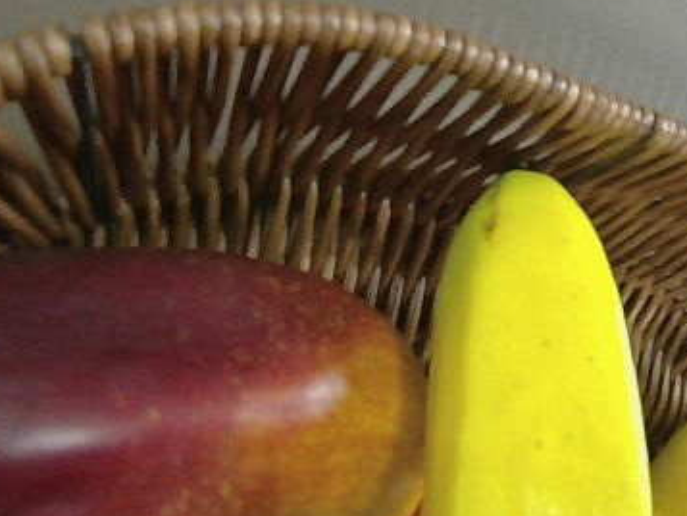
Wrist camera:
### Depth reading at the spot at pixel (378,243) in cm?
19.3

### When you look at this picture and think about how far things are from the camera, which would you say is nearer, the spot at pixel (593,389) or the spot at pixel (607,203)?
spot at pixel (593,389)

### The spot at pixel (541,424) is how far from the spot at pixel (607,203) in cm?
8.7

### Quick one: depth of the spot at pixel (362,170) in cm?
18.0

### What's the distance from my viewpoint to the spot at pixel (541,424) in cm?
12.6

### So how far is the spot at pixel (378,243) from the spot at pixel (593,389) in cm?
7.4

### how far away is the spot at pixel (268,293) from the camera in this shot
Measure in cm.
14.2

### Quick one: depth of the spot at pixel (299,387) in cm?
13.4

